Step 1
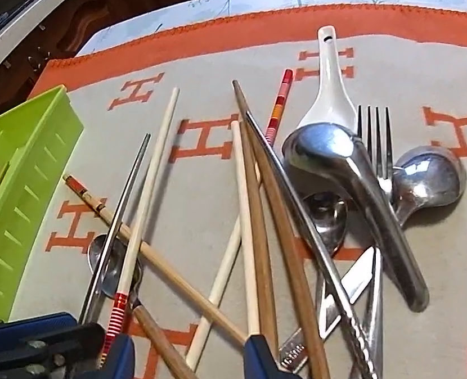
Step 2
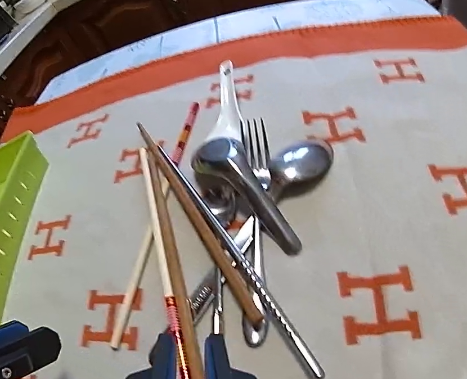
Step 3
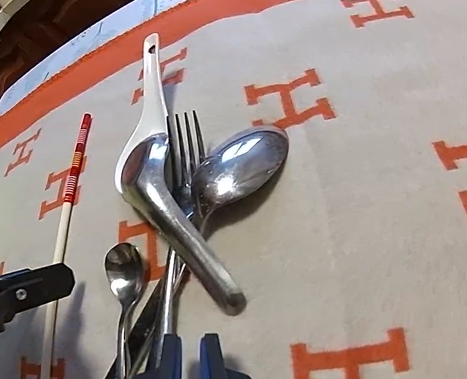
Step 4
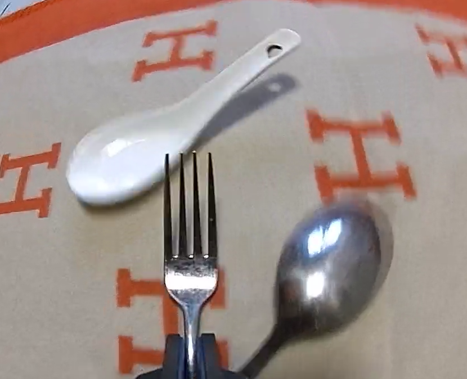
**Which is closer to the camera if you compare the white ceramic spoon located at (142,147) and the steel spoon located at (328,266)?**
The steel spoon is in front.

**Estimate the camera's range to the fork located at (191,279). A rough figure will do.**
Roughly 0.12 m from the viewpoint.

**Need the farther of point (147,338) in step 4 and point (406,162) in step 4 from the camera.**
Point (406,162) in step 4 is further.

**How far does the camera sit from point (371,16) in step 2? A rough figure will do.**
It's roughly 0.40 m from the lens.

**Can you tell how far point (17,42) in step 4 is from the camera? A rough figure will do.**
Depth: 0.23 m.

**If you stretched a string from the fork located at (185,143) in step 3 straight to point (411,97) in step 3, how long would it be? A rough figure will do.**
approx 0.13 m

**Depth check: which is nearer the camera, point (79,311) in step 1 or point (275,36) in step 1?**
That's point (79,311) in step 1.

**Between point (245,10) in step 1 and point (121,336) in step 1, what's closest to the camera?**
Point (121,336) in step 1 is closer to the camera.

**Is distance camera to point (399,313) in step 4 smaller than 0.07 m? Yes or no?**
no

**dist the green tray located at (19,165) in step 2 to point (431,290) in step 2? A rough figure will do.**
Around 0.37 m, point to point.

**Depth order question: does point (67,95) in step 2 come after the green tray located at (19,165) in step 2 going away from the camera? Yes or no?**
yes

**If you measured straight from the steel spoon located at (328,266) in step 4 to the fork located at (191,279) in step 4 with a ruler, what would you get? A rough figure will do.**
It comes to 0.05 m.

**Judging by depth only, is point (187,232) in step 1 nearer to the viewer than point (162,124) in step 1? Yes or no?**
yes

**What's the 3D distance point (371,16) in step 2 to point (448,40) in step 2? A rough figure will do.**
Straight line: 0.12 m.

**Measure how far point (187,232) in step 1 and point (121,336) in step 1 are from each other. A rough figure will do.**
About 0.09 m apart.

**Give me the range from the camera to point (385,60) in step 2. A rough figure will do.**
The depth is 0.32 m.

